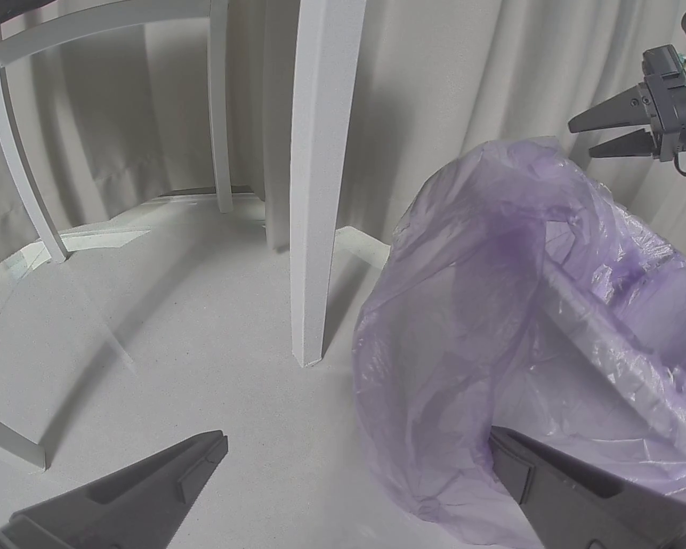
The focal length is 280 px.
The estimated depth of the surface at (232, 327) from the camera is 323 mm.
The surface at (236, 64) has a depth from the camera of 357 mm.
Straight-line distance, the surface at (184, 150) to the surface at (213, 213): 138 mm.
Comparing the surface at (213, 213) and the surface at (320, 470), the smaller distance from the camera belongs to the surface at (320, 470).
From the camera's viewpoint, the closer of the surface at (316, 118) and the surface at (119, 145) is the surface at (316, 118).
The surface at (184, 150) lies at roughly 466 mm from the camera.
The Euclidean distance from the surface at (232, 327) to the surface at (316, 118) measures 269 mm.
